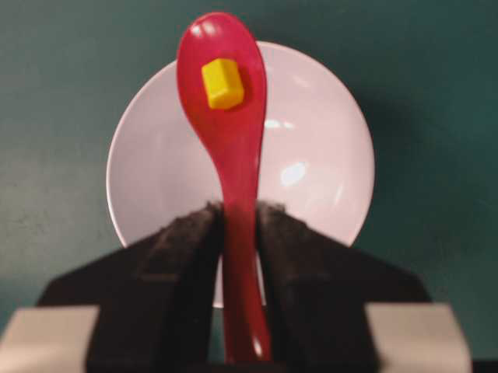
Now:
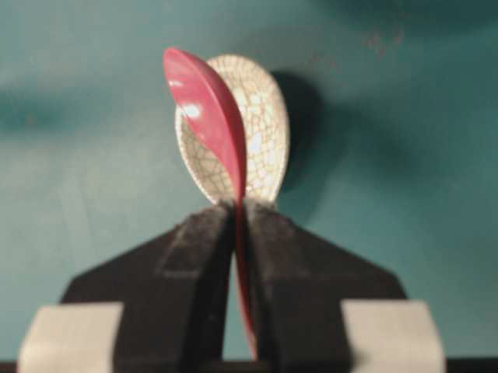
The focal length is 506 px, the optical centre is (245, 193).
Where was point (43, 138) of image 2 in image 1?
out of view
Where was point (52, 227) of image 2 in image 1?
out of view
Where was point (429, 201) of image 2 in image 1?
out of view
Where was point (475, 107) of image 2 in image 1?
out of view
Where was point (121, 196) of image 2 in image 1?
out of view
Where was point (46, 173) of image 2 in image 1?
out of view
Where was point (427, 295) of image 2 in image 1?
out of view
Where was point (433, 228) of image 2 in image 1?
out of view
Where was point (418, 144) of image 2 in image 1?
out of view
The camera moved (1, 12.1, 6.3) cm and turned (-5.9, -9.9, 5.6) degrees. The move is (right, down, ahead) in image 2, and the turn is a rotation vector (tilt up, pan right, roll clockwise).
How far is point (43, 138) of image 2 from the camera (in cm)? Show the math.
Same point in image 1: out of view, so can't triangulate
Depth: about 34.1 cm
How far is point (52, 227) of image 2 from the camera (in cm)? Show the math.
Same point in image 1: out of view, so can't triangulate
Depth: about 33.5 cm
